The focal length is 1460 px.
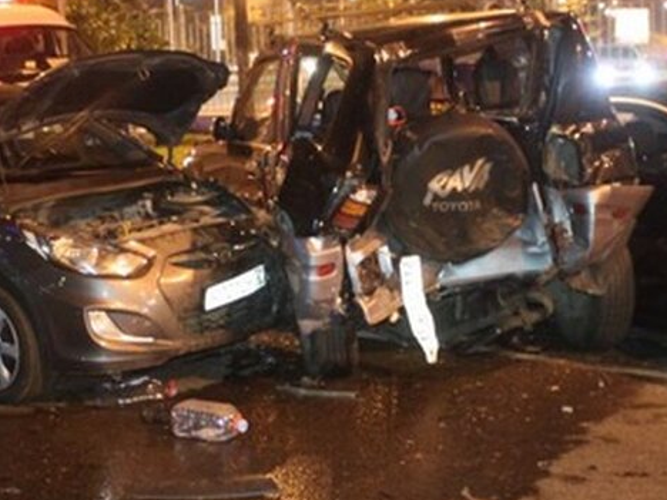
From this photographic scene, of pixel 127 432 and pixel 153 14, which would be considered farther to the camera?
pixel 153 14

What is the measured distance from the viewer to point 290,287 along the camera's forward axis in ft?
23.0

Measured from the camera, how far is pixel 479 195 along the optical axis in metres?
6.96

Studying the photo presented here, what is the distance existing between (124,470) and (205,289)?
1.16 metres

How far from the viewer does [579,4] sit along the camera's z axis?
19963mm

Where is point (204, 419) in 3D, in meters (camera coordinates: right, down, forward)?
(-0.58, 0.76, 6.59)

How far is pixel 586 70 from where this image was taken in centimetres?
746

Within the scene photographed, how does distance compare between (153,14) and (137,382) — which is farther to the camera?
(153,14)

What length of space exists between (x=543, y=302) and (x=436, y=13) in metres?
1.70

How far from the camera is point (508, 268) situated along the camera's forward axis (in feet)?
23.9

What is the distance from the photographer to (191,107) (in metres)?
8.10

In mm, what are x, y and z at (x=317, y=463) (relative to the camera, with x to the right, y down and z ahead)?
(-69, 894, 6158)

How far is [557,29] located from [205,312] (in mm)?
2286

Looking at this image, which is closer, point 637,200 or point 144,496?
point 144,496

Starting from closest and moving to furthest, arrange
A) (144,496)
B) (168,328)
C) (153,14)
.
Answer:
(144,496), (168,328), (153,14)

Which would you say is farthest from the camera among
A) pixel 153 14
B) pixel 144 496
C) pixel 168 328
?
pixel 153 14

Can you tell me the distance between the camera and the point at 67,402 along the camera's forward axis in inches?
285

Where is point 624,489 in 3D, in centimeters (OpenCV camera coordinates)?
(112, 92, 569)

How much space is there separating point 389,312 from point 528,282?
0.88 meters

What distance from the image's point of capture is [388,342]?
824cm

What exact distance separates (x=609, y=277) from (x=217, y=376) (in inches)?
83.9

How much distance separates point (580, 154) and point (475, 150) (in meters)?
0.70

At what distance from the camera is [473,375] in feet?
24.8
